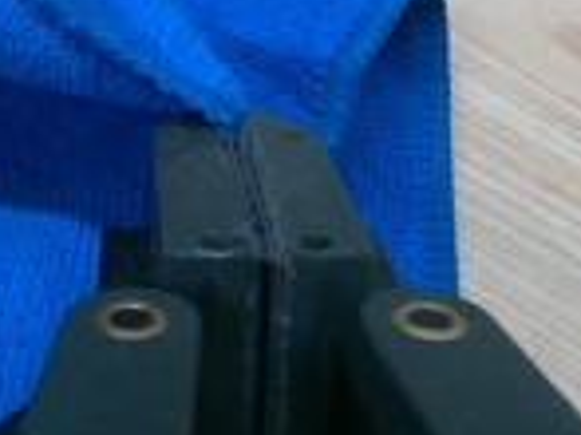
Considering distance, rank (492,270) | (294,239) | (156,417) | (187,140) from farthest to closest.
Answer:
(492,270) → (187,140) → (294,239) → (156,417)

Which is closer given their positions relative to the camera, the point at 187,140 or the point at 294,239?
the point at 294,239

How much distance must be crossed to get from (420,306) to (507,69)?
0.108m

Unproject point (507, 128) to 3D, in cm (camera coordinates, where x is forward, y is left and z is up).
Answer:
(16.6, -3.9, 1.7)

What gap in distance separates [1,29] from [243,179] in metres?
0.050

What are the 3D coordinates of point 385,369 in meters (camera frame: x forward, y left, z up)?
(0.067, -0.007, -0.011)

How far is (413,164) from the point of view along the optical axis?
0.143 m

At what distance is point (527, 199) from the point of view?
161 millimetres

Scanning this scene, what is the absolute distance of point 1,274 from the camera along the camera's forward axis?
0.424 ft

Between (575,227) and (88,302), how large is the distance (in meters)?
0.109

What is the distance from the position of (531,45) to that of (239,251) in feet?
0.374

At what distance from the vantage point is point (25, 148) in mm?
137

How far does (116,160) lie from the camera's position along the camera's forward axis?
0.128 metres

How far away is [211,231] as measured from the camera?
0.081 m

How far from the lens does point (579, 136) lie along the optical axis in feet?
0.547

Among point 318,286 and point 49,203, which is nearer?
point 318,286

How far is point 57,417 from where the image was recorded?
2.28 inches

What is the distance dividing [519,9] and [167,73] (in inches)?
3.68

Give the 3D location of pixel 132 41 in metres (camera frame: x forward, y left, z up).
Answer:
(0.114, 0.022, 0.024)

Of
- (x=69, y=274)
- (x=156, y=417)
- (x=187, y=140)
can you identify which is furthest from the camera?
(x=69, y=274)

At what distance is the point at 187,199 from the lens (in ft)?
0.283

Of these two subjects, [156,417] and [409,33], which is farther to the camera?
[409,33]
